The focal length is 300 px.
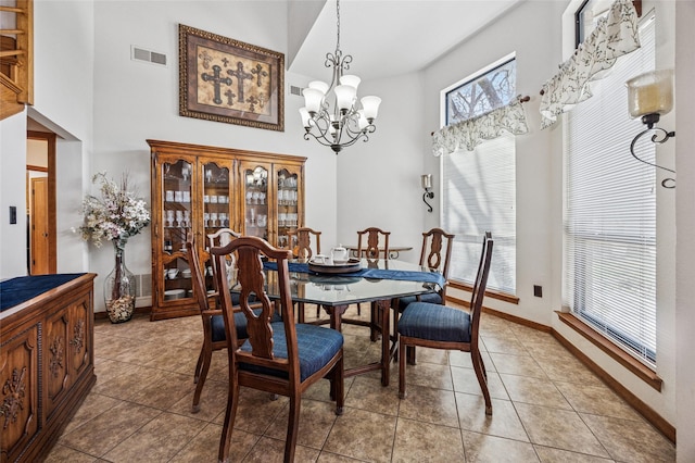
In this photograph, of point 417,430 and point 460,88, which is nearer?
point 417,430

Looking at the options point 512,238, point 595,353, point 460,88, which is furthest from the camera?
point 460,88

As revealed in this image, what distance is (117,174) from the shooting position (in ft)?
11.3

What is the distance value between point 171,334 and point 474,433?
2769 mm

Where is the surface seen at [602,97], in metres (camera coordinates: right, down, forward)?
(1.88, -0.99, 2.21)

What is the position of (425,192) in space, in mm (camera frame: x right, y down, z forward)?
(1122, -557, 4320)

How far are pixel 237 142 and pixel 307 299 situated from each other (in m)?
3.21

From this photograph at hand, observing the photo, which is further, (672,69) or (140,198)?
(140,198)

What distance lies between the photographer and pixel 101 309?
340 centimetres

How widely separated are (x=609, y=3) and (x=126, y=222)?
4679 mm

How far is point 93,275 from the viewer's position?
199 centimetres

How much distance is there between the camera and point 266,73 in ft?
13.9

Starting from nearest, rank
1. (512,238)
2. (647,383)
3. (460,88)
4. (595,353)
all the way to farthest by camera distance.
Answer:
(647,383)
(595,353)
(512,238)
(460,88)

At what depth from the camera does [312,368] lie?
1.42 m

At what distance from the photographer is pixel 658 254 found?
164 centimetres

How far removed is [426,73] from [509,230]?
259cm

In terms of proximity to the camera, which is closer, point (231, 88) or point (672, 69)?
point (672, 69)

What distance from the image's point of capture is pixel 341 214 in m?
4.74

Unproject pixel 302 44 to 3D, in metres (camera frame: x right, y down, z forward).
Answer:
(-0.57, -2.37, 3.78)

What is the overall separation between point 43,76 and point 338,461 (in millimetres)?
3373

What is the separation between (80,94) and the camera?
9.88 ft

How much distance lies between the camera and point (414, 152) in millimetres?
4449

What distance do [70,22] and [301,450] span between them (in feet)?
13.2
